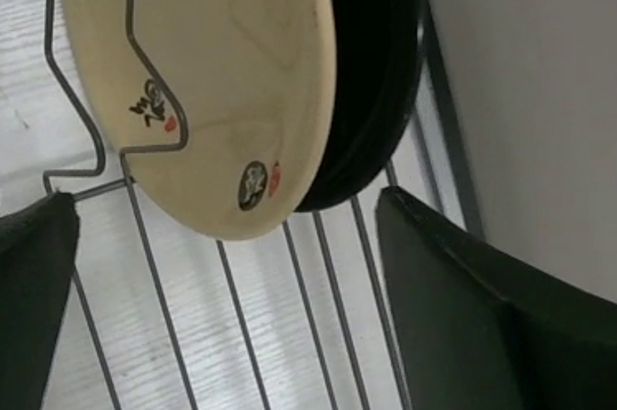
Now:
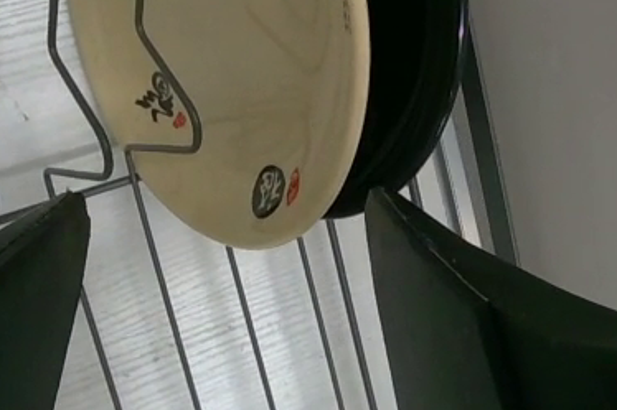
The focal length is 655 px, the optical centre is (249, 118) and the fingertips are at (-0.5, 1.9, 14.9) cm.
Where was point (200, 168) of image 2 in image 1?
[189, 167]
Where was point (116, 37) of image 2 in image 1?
[110, 48]
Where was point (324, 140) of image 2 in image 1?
[298, 132]
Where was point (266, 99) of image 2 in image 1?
[248, 99]
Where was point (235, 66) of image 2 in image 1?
[219, 69]
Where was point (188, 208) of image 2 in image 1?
[177, 203]
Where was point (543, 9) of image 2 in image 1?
[512, 11]
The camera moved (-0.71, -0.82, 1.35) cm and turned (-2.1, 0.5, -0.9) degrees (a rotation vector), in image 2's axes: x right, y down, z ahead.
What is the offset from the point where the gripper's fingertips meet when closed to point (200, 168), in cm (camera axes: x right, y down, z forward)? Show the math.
Same point in image 1: (189, 167)
Lens distortion: small
Without the rotation = (189, 167) rotated by (2.1, -0.5, 0.9) degrees = (183, 142)
Disparity in y = 142 - 168 = -26 px
Pixels from centre = 142 - 118 = 24 px
Depth = (focal length * move down - pixels from centre * move ahead) / disparity = (655 * (-0.82) - 24 * 1.35) / (-26) = (-537.1 - 32.4) / (-26) = -569.5 / (-26) = 21.9 cm
Right of the camera = (x - centre x) * depth / focal length = (200 - 249) * 21.9 / 655 = -1.6 cm
Down from the camera = (y - centre y) * depth / focal length = (168 - 118) * 21.9 / 655 = 1.7 cm
Offset = (right, down, depth) - fingertips = (-1.6, 1.7, 21.9) - (-0.5, 1.9, 14.9) = (-1.1, -0.2, 7.0) cm
If I closed now, would that point be between the fingertips? no
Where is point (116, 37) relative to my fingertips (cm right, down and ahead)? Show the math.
Same point in image 1: (110, 48)
Lens distortion: small
Without the rotation = (110, 48) rotated by (2.1, -0.5, 0.9) degrees = (105, 21)
Disparity in y = 21 - 37 = -16 px
Pixels from centre = 21 - 118 = -97 px
Depth = (focal length * move down - pixels from centre * move ahead) / disparity = (655 * (-0.82) - (-97) * 1.35) / (-16) = (-537.1 - (-130.95)) / (-16) = -406.15 / (-16) = 25.4 cm
Right of the camera = (x - centre x) * depth / focal length = (116 - 249) * 25.4 / 655 = -5.2 cm
Down from the camera = (y - centre y) * depth / focal length = (37 - 118) * 25.4 / 655 = -3.1 cm
Offset = (right, down, depth) - fingertips = (-5.2, -3.1, 25.4) - (-0.5, 1.9, 14.9) = (-4.7, -5.0, 10.5) cm
If I closed now, would that point be between the fingertips? no
